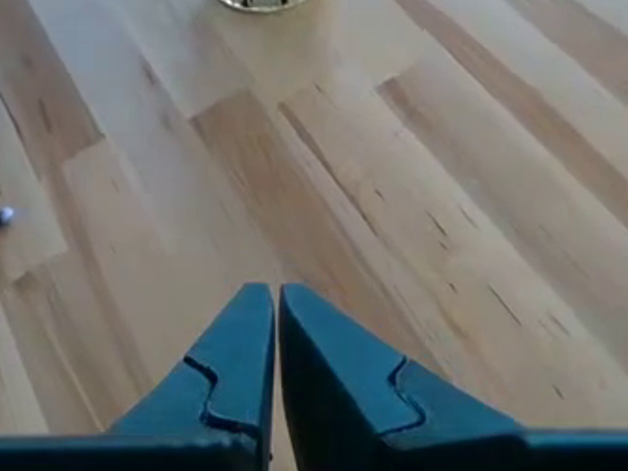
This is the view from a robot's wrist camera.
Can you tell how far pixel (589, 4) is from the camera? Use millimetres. 333 millimetres.
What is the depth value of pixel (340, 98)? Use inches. 12.7 inches.
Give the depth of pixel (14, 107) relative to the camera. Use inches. 13.3 inches.
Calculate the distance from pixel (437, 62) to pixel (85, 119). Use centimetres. 19.6 centimetres.
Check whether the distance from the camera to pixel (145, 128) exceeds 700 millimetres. Nope.
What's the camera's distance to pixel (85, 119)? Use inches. 13.0 inches.
